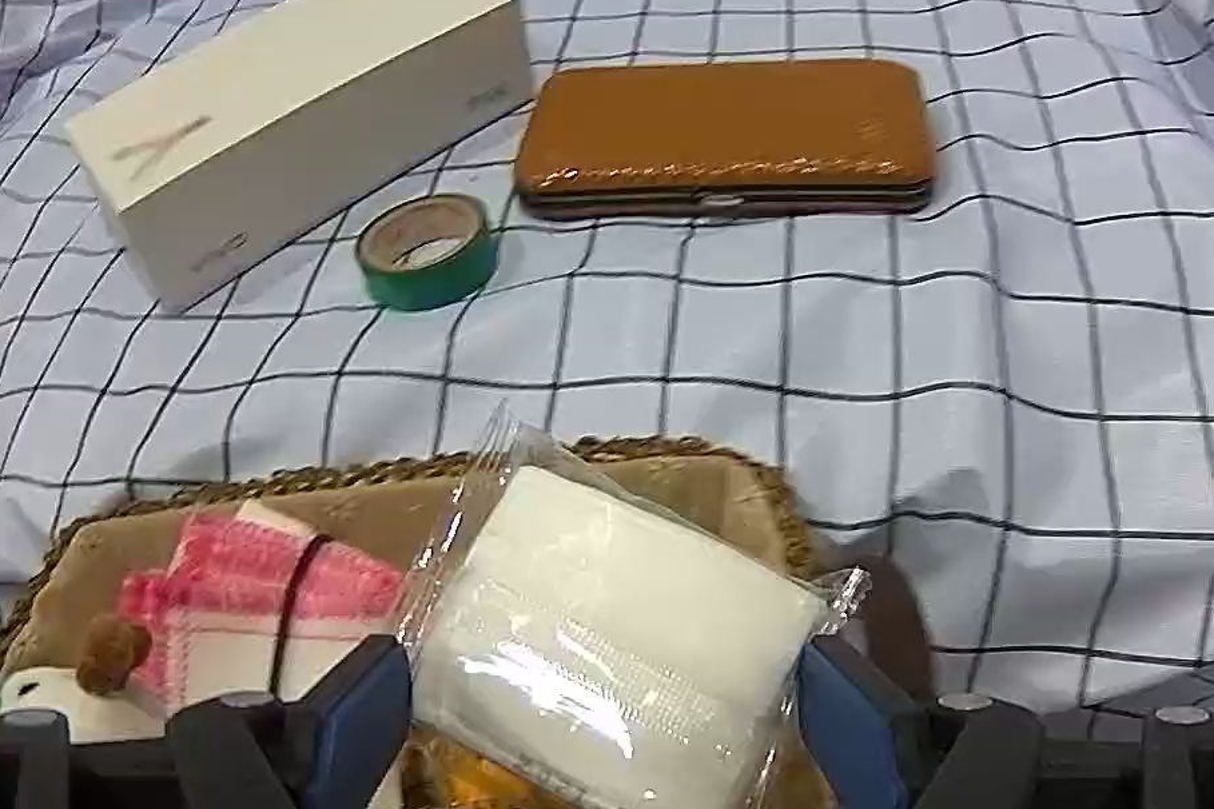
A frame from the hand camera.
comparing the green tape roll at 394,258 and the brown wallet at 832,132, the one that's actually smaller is the green tape roll.
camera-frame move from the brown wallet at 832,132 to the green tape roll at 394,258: 153 mm left, 47 mm down and 7 mm back
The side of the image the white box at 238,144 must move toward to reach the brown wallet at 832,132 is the right.
